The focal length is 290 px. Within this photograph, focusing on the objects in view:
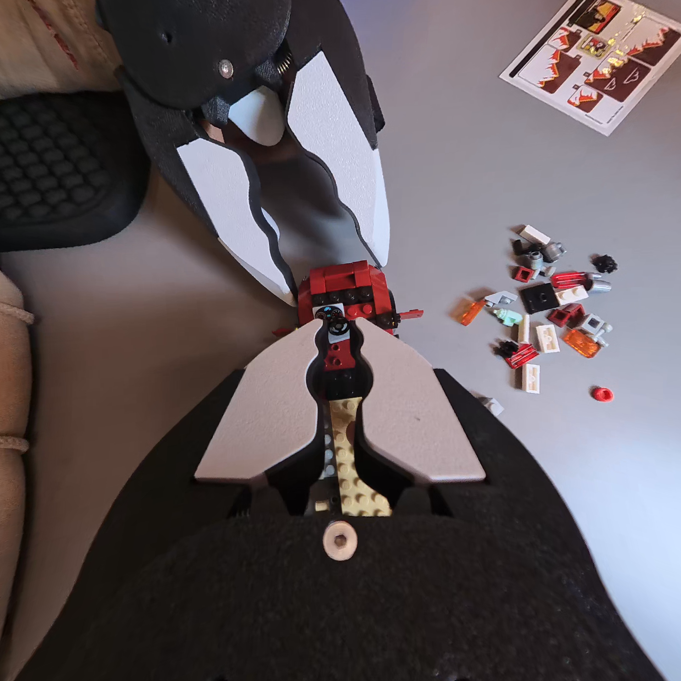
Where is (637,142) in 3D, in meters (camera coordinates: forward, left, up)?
(0.183, -0.190, 0.127)

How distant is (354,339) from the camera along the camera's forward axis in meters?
0.12

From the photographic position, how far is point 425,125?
0.20 metres

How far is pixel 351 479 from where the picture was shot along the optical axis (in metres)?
0.15

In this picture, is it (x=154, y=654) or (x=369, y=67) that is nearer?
(x=154, y=654)

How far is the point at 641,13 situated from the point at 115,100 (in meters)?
0.39

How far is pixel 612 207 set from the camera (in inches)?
7.01

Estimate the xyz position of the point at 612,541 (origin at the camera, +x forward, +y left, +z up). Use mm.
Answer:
(149, -141, -105)

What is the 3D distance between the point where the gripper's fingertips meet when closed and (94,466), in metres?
0.19

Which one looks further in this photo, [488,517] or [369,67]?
[369,67]

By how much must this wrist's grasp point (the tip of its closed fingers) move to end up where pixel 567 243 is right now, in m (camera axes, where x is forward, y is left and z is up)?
(0.034, -0.142, 0.052)

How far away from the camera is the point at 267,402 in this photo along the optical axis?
83 mm

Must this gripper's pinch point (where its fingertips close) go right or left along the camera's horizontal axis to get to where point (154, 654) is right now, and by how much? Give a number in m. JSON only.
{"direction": "left", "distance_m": 0.025}

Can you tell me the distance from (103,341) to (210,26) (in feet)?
0.64

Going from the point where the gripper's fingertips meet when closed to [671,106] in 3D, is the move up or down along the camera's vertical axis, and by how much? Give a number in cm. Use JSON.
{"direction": "up", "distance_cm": 14.3}

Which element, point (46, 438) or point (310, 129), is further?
point (46, 438)

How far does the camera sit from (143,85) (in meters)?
0.12

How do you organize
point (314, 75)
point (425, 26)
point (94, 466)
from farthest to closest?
point (425, 26), point (94, 466), point (314, 75)

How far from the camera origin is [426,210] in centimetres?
19.3

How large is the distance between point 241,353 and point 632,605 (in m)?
0.25

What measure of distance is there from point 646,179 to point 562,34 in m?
0.12

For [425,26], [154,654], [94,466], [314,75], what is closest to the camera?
[154,654]

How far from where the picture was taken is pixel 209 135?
14.4 centimetres

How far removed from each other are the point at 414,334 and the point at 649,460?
14.0cm

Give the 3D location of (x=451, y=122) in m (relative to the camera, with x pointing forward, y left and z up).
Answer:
(0.201, -0.078, 0.153)

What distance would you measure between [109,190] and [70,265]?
6.7 centimetres

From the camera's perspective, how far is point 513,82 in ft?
0.66
